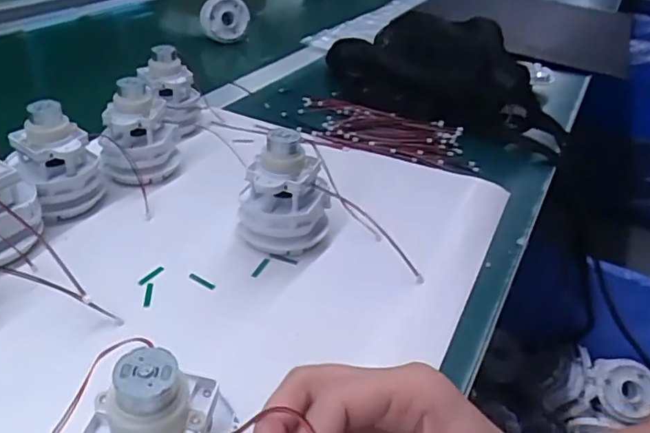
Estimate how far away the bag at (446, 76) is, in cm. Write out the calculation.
Endpoints: (326, 62), (568, 134)
Physical size ~ 29.4 cm
Size in the image = sqrt((568 - 326)**2 + (134 - 62)**2) = 252 px
Focal length ~ 550 px
Distance = focal length * physical size / size in the image = 550 * 29.4 / 252 = 64.2 cm
